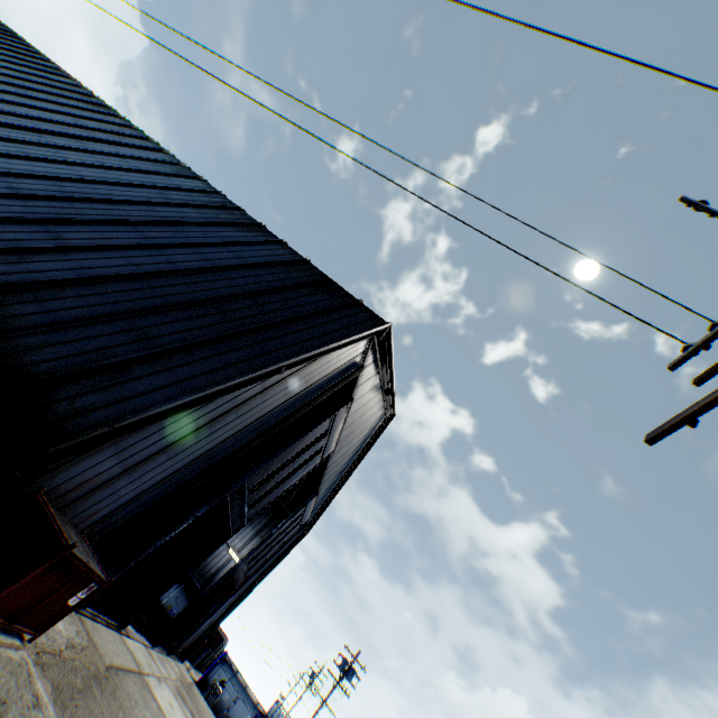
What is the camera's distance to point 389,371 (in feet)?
56.5

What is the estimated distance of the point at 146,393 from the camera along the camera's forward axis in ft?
22.3

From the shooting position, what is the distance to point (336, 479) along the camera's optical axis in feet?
83.0

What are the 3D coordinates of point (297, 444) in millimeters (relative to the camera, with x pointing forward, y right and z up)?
(14055, -2394, -3360)

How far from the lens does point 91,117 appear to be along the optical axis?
17.3 meters

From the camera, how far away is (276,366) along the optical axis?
862 centimetres

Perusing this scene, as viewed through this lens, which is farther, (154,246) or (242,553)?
(242,553)

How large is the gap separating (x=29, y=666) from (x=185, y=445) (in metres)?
4.19

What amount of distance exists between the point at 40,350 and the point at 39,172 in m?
8.76

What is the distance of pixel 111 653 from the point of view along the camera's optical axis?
966 cm

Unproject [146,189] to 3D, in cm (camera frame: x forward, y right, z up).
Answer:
(1353, -801, 641)

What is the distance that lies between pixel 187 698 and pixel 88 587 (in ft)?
55.7

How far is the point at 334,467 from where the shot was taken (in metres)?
22.5

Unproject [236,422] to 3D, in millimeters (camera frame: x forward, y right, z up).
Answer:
(9680, -3312, -1709)

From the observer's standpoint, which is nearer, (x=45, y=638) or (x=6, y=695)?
(x=6, y=695)

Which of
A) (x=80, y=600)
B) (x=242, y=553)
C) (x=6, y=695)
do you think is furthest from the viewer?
(x=242, y=553)

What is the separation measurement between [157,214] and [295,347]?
7.49m

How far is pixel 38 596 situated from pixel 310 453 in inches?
438

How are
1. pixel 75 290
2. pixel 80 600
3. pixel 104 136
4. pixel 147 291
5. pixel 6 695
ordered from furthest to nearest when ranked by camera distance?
pixel 104 136 → pixel 147 291 → pixel 75 290 → pixel 80 600 → pixel 6 695

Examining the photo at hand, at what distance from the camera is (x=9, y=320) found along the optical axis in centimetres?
686

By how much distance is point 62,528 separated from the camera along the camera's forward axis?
5.25 metres

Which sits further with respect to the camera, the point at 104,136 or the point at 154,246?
the point at 104,136

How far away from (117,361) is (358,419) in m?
13.4
